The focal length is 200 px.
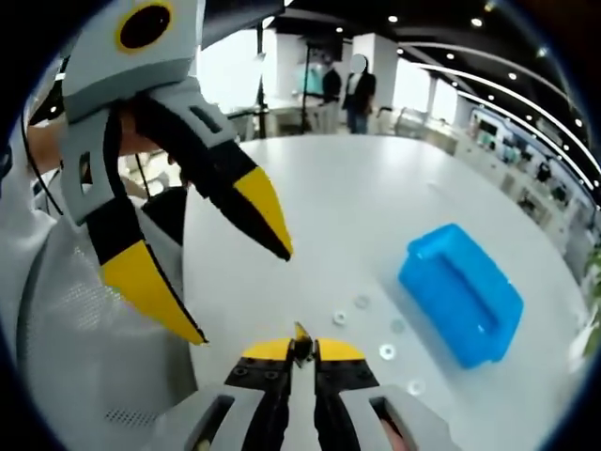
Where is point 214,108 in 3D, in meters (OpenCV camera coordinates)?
(-0.050, -0.074, 0.087)

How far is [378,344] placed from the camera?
0.17m

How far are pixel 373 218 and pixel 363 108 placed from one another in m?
2.23

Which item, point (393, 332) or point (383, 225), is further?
point (383, 225)

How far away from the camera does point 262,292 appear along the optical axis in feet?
0.69

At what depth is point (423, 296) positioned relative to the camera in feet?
0.61

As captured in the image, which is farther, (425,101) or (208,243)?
(425,101)

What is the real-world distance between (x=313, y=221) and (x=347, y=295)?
0.436 ft

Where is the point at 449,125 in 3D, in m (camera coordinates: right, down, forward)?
(3.536, -2.750, 3.212)

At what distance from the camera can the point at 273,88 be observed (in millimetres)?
3076

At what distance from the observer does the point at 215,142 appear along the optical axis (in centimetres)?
8.3

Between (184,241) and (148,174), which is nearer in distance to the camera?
(184,241)

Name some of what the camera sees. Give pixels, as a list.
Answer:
- tweezers [300, 333]

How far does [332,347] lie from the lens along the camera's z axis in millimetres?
91

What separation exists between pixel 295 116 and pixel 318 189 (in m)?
2.37

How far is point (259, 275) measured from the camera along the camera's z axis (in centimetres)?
22.5

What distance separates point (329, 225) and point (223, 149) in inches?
8.86

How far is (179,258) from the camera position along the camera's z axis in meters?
0.24
